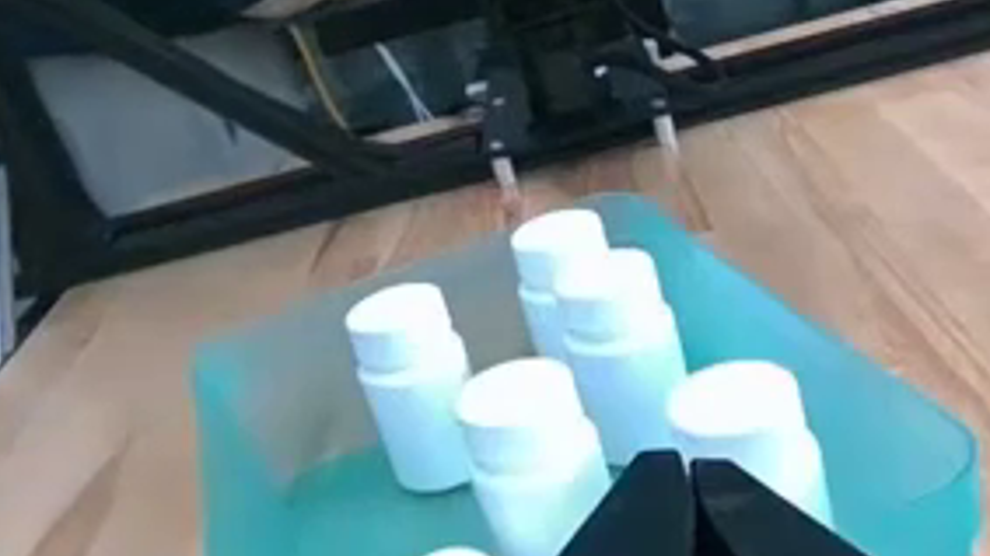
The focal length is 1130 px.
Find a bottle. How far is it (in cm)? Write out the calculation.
Location: (414, 368)
Endpoints: (386, 288), (452, 487)
Apparent size = √((452 - 386)² + (487 - 288)²) = 210 px
True size ≈ 7.8 cm
Depth = focal length · true size / apparent size = 1130 · 7.8 / 210 = 42.0 cm
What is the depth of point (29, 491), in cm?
50.5
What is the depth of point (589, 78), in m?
0.727
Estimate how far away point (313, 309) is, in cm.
43.6
